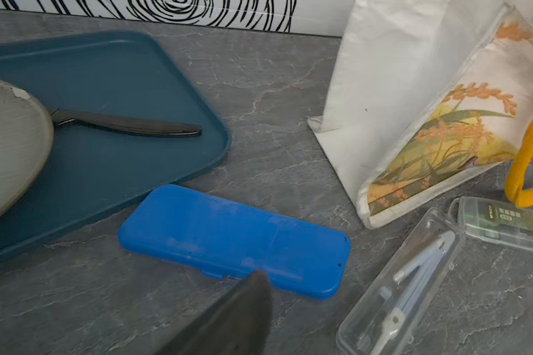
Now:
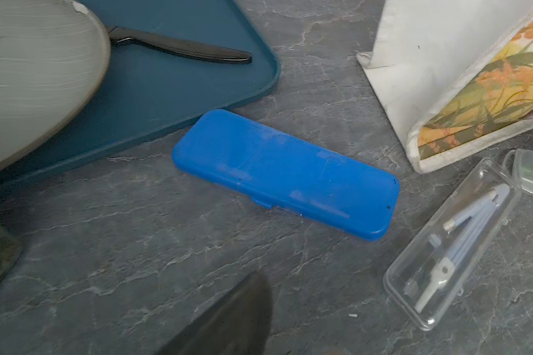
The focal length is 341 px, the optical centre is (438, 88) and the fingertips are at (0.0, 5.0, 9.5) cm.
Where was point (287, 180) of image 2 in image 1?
[238, 249]
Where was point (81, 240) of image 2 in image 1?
[12, 336]
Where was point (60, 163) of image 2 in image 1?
out of view
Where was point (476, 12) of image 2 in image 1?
[414, 79]
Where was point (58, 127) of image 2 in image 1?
out of view
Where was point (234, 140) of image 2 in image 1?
[183, 214]
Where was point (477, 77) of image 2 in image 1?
[417, 135]
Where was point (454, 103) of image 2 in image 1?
[398, 160]
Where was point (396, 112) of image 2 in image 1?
[347, 172]
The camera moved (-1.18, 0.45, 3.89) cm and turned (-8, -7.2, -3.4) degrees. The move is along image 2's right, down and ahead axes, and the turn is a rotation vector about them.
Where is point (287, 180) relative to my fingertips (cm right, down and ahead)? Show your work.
Same point in image 1: (238, 249)
Lens distortion: small
Without the rotation = (238, 249) rotated by (8, 7.2, 3.4) degrees = (293, 177)
Disparity in x = 293 - 287 = 6 px, too small to triangulate
Estimated depth ≈ 24.6 cm
Right of the camera ≈ -10.9 cm
Down from the camera ≈ 6.2 cm
Offset = (right, down, depth) - fingertips = (-10.9, 6.2, 24.6) - (0.0, 5.0, 9.5) = (-10.9, 1.2, 15.1) cm
Between the fingers? no
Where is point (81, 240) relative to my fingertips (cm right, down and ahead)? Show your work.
Same point in image 1: (12, 336)
Lens distortion: small
Without the rotation = (12, 336) rotated by (8, 7.2, 3.4) degrees = (122, 226)
Disparity in x = 122 - 81 = 41 px
Pixels from centre = 122 - 438 = -316 px
Depth = (focal length × move right - pixels from centre × move ahead) / disparity = (341 × (-1.18) - (-316) × 3.89) / 41 = (-402.38 - (-1229.24)) / 41 = 826.86 / 41 = 20.2 cm
Right of the camera ≈ -21.3 cm
Down from the camera ≈ 8.4 cm
Offset = (right, down, depth) - fingertips = (-21.3, 8.4, 20.2) - (0.0, 5.0, 9.5) = (-21.3, 3.4, 10.7) cm
Between the fingers? no
